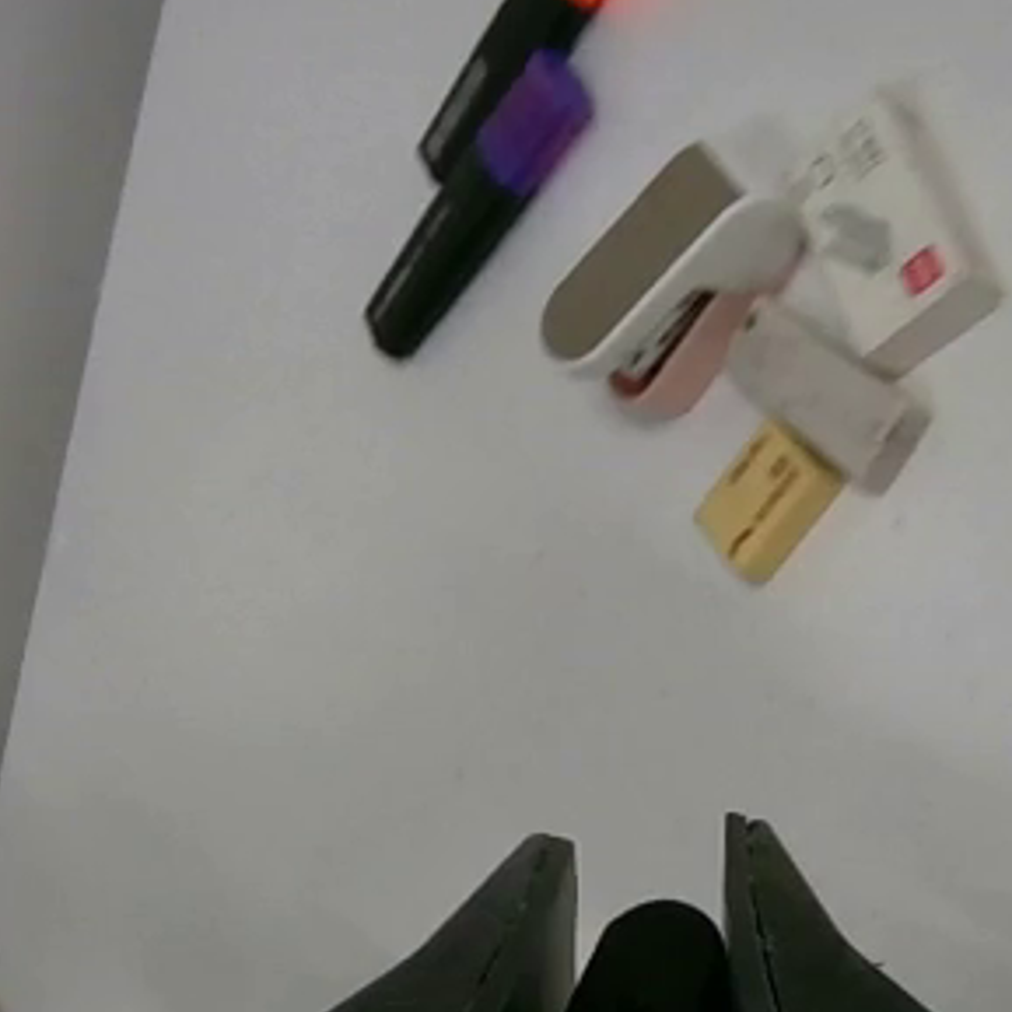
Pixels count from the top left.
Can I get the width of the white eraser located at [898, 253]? 3.3 centimetres.
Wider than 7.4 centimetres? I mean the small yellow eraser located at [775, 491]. No.
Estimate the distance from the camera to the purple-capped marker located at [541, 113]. 37.7 centimetres.
